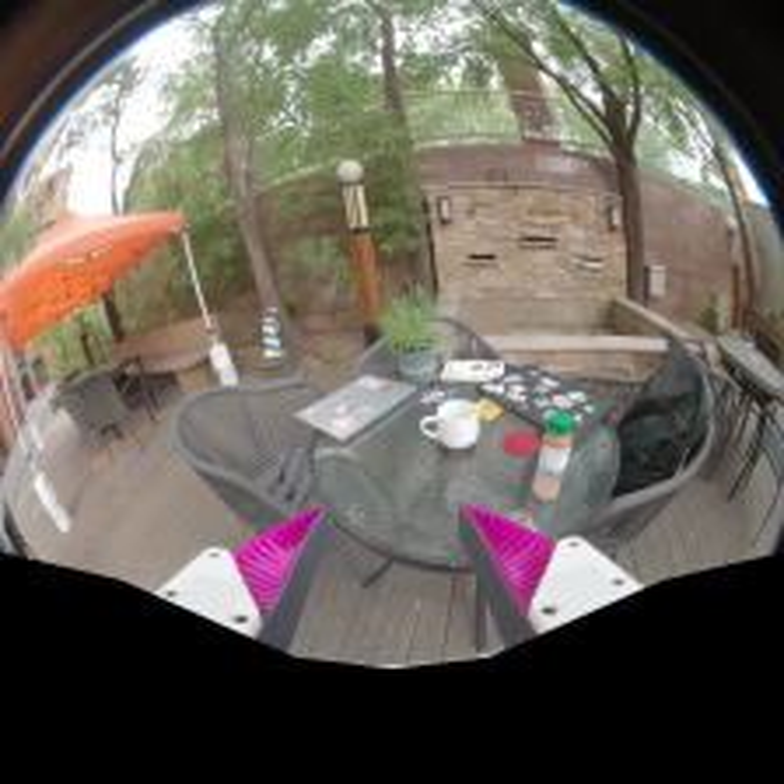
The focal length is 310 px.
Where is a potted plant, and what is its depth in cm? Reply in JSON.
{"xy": [411, 327], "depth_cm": 92.0}
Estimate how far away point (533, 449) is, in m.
0.639
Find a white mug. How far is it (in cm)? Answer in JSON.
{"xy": [456, 421], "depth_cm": 66.5}
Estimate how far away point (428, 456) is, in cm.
69.8
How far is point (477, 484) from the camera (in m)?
0.588
